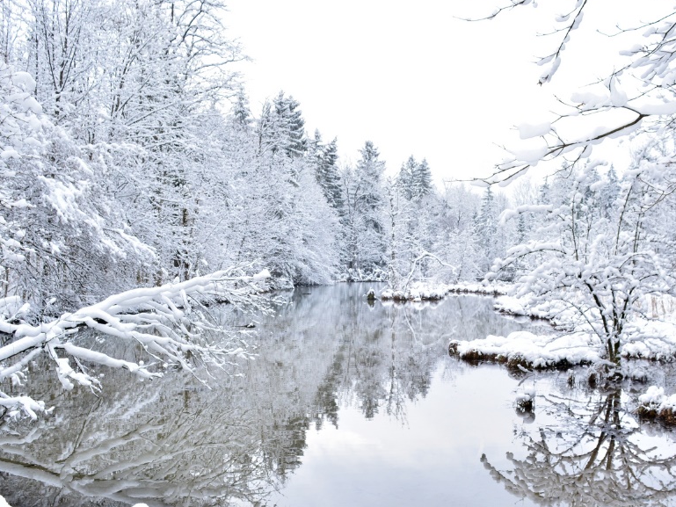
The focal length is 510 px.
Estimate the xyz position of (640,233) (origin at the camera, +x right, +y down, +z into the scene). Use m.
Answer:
(6.11, -0.40, 10.70)

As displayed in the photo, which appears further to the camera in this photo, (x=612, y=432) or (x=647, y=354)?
(x=647, y=354)

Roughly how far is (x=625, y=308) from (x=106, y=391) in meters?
10.4

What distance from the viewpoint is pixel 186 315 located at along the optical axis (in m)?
8.97

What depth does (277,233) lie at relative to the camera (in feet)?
92.5

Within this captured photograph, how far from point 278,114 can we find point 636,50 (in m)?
33.6

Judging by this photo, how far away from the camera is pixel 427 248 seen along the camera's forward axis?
49008mm

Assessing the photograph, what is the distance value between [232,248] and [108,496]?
615 inches

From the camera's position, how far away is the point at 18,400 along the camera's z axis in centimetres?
584

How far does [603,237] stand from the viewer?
11066 millimetres

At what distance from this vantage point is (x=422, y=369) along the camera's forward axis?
12.4 meters

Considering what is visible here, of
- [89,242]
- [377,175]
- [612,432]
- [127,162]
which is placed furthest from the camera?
[377,175]

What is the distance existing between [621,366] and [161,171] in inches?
504

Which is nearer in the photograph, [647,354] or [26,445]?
[26,445]

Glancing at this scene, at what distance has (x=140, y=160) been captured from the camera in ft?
46.0

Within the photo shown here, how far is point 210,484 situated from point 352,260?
45.7m

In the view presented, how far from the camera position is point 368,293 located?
3032cm

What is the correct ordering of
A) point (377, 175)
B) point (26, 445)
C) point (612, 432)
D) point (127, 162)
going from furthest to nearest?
point (377, 175) → point (127, 162) → point (612, 432) → point (26, 445)

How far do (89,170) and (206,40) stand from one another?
982cm

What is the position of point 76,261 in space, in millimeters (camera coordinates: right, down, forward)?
(-5496, 165, 10364)

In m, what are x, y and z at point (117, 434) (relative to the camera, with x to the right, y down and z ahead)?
(-3.22, 2.64, 7.16)

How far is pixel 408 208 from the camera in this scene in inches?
1900
